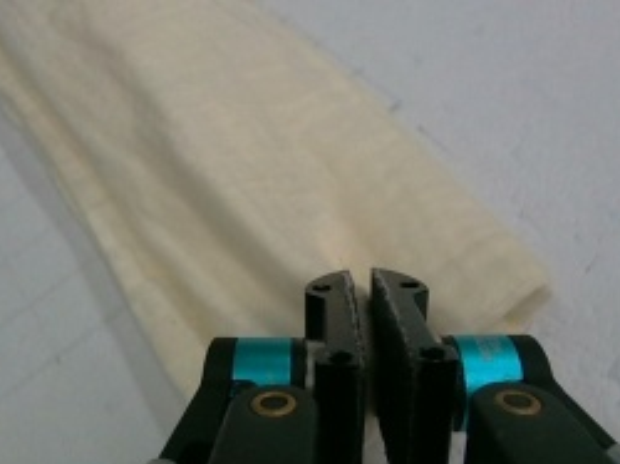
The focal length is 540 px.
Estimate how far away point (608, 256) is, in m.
0.125
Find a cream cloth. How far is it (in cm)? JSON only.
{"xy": [249, 179], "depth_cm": 14.1}
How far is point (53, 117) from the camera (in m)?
0.182
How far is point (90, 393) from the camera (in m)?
0.133
